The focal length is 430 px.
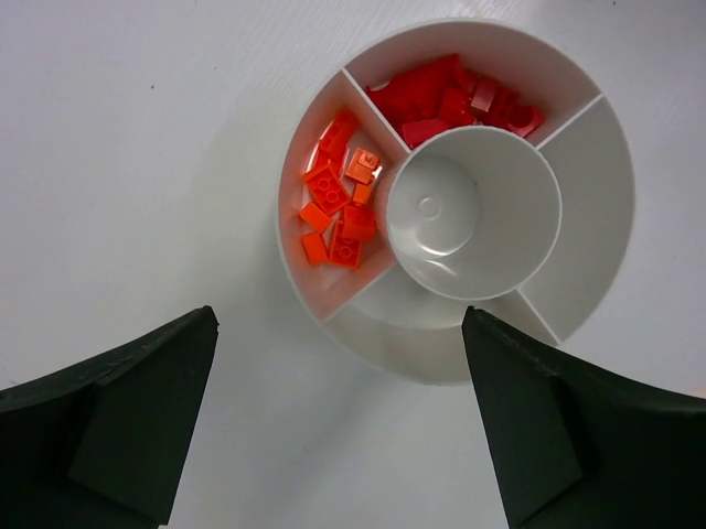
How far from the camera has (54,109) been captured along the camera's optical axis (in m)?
0.25

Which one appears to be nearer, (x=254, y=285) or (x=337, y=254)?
(x=337, y=254)

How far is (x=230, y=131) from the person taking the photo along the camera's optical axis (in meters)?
0.26

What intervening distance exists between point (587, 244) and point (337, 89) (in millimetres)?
129

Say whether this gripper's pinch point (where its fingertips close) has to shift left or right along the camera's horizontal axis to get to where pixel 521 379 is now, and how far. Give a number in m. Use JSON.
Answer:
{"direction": "right", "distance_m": 0.044}

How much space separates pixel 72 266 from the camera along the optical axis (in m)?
0.27

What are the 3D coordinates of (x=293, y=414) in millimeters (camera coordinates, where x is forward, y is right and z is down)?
(285, -42, 99)

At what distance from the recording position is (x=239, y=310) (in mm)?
273

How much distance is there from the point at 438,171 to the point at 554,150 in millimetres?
59

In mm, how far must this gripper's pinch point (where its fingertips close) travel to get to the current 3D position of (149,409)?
65

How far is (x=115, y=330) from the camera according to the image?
275 mm

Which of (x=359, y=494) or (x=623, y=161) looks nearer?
(x=623, y=161)

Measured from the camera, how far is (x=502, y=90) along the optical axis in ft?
0.68

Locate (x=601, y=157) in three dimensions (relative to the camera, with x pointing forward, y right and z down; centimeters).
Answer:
(18.3, 10.4, -4.6)

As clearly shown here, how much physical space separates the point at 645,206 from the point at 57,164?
1.186 feet

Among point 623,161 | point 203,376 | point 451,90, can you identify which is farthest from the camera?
point 451,90

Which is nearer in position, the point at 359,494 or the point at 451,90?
the point at 451,90

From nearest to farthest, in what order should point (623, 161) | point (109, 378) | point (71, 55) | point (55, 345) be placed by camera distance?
1. point (109, 378)
2. point (623, 161)
3. point (71, 55)
4. point (55, 345)

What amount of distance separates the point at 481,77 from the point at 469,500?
0.883ft

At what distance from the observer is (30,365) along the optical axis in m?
0.28

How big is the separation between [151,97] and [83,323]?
0.15 m

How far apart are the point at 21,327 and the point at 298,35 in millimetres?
252

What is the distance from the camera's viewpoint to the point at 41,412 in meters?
0.07

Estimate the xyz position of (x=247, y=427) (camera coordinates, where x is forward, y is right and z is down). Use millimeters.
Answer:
(286, -73, 108)

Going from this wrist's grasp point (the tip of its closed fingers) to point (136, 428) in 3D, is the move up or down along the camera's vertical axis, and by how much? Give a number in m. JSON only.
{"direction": "down", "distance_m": 0.018}

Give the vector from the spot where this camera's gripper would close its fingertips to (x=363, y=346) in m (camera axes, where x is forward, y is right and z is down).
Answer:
(0.049, 0.010, 0.019)

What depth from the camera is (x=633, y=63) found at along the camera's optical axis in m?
0.25
